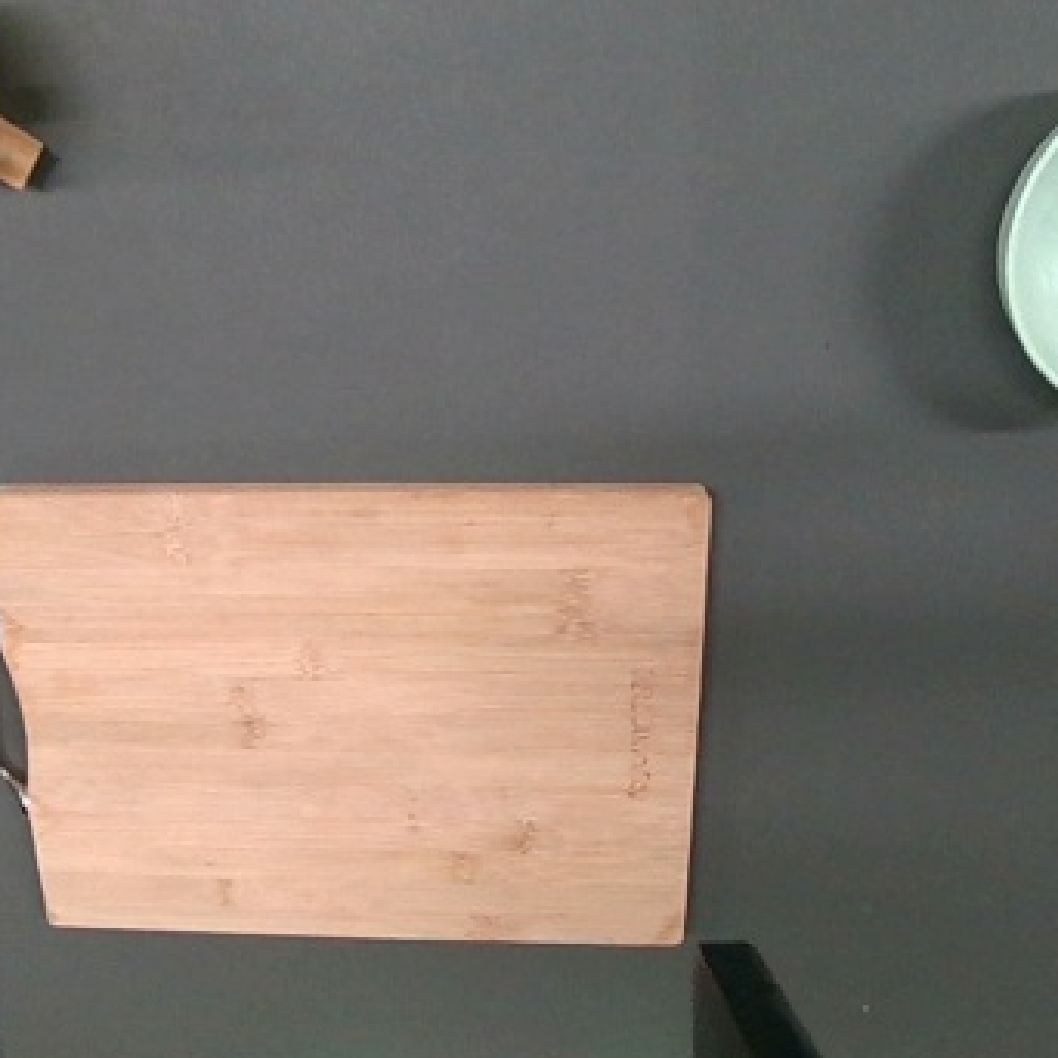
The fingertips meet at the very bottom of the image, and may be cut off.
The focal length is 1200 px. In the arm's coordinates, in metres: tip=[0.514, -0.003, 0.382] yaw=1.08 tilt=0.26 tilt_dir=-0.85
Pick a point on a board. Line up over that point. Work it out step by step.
Board: pixel (329, 709)
Where the gripper would land: (479, 425)
Offset right in the picture ≈ -0.071 m
Offset up in the picture ≈ -0.136 m
Picture right, in the arm's axes = (cos(yaw), sin(yaw)) = (cos(1.08), sin(1.08)) = (0.471, 0.882)
Picture up, in the arm's axes = (-sin(yaw), cos(yaw)) = (-0.882, 0.471)
Move = offset right × picture right + offset up × picture up = -0.071 × (0.471, 0.882) + (-0.136) × (-0.882, 0.471) = (0.087, -0.127) m
Target = tip + move = (0.514, -0.003) + (0.087, -0.127) = (0.601, -0.130) m
Distance to move = √(0.087² + (-0.127)²) = 0.154 m
Lined up to begin with (within 0.02 m)? 0.154 ≥ 0.02, so no
